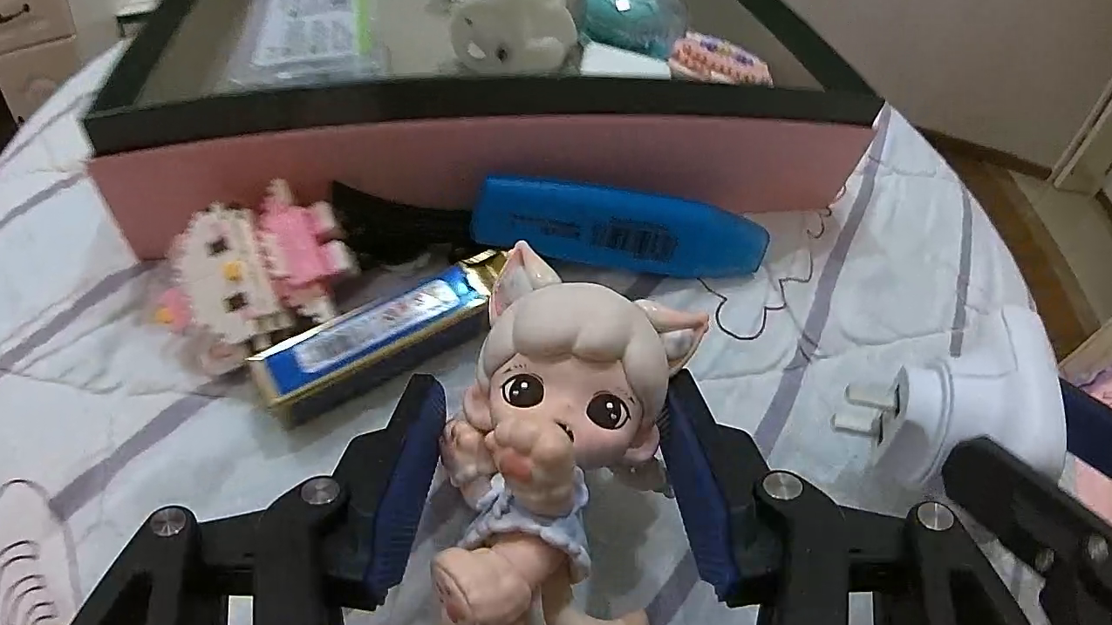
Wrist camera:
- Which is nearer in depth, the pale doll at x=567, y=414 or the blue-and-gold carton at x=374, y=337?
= pale doll
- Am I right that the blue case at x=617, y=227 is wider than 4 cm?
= no
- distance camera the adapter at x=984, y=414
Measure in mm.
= 93
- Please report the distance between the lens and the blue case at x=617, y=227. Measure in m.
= 0.16
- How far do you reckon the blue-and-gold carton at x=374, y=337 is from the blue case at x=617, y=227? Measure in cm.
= 8
